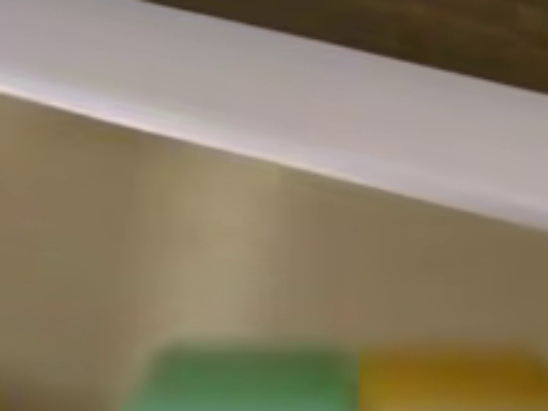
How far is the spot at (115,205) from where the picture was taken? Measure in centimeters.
18.8 cm

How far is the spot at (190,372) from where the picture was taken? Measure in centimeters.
9.4 cm

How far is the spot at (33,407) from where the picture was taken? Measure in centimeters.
20.7 cm

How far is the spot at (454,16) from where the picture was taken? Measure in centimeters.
16.1 cm

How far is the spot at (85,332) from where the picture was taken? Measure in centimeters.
19.8 cm

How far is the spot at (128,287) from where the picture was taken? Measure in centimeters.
19.3 cm

